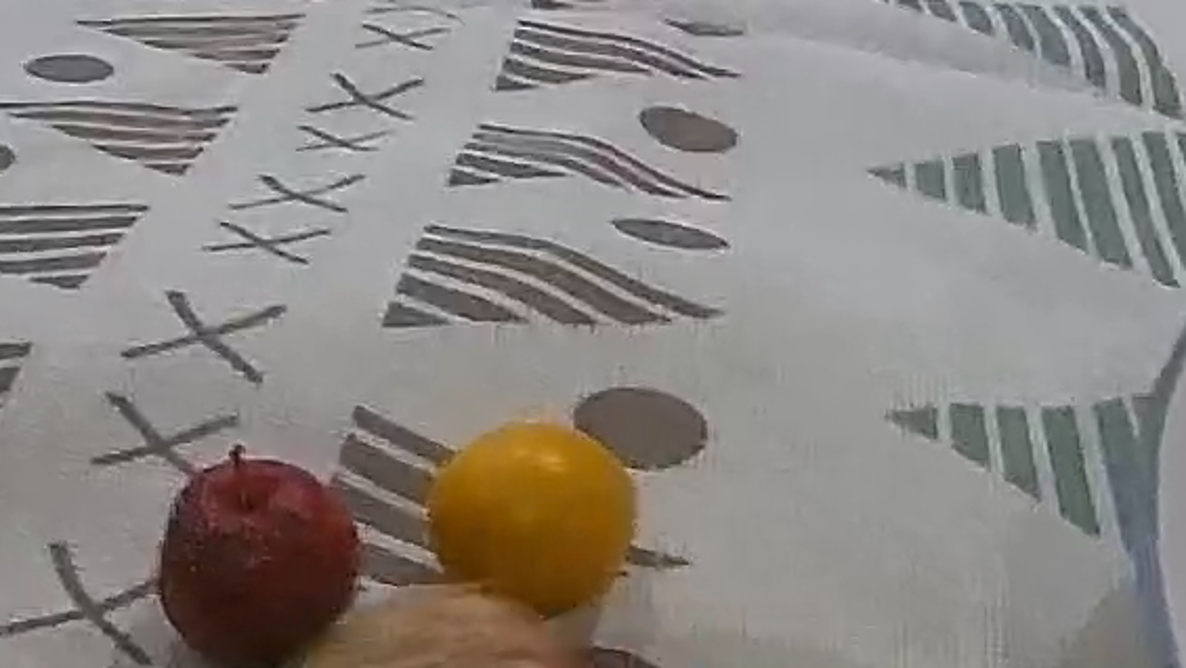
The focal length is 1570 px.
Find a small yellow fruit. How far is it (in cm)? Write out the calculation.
Location: (527, 515)
Edges: (442, 473), (628, 550)
Size in pixels = sqrt((628 - 442)**2 + (550 - 473)**2) = 201 px
Actual size ~ 2.4 cm
Depth = focal length * actual size / size in pixels = 1570 * 2.4 / 201 = 18.7 cm
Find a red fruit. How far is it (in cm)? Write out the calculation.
Location: (259, 553)
Edges: (179, 633), (326, 486)
Size in pixels = sqrt((326 - 179)**2 + (633 - 486)**2) = 208 px
Actual size ~ 2.5 cm
Depth = focal length * actual size / size in pixels = 1570 * 2.5 / 208 = 18.9 cm
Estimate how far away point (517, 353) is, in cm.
22.6
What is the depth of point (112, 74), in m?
0.310
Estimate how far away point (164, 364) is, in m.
0.221
